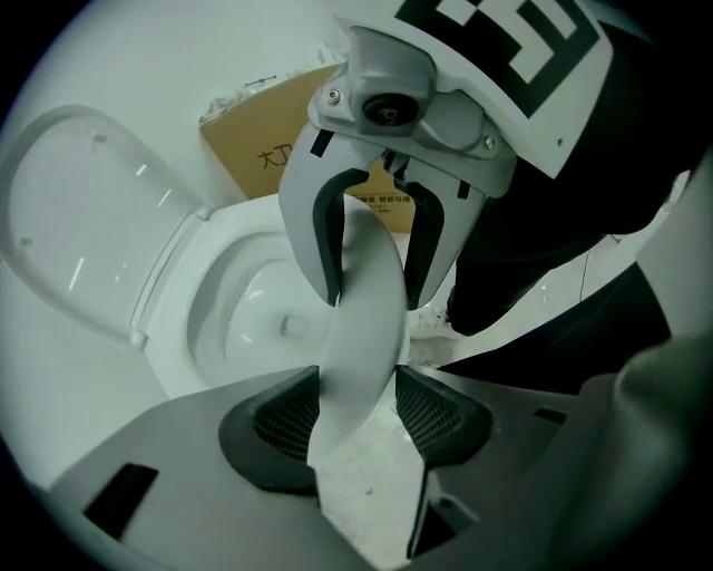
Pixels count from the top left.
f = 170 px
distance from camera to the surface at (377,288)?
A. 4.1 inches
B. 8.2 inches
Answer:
A
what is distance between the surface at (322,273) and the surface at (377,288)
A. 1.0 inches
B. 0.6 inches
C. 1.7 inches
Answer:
C
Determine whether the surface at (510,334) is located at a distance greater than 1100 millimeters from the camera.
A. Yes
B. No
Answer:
B
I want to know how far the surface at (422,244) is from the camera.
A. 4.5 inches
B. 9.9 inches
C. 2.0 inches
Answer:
A
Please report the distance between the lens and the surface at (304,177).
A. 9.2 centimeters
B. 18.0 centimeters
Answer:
A
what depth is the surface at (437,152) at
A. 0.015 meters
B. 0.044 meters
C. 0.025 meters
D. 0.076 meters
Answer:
D
